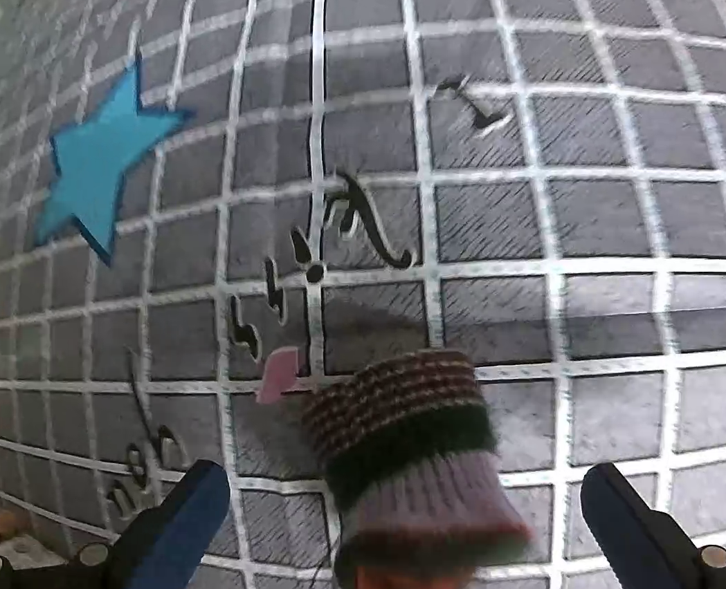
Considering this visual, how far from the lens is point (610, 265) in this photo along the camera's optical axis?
130 millimetres

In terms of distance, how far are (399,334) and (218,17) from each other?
203mm

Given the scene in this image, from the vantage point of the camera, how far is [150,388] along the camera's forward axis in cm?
16.3

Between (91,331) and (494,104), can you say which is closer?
(494,104)

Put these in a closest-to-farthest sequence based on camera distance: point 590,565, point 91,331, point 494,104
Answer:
point 590,565, point 494,104, point 91,331

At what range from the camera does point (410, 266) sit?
146 millimetres

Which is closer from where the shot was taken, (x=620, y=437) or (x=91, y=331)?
(x=620, y=437)

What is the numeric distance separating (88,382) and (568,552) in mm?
220

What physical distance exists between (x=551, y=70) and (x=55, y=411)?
0.937 feet

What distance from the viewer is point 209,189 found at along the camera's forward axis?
172 millimetres

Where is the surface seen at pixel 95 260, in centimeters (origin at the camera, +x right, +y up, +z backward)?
(-13.4, 2.0, -18.4)

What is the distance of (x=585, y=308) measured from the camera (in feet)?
0.426

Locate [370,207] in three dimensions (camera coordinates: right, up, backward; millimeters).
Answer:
(2, 32, -153)

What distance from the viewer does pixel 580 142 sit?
0.140 meters

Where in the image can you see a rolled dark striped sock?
(418, 478)

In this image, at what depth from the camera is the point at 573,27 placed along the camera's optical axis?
0.148 metres

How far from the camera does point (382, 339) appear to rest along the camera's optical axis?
0.472 feet

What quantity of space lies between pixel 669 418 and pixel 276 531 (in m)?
0.152

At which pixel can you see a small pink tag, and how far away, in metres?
(279, 373), 0.151 metres
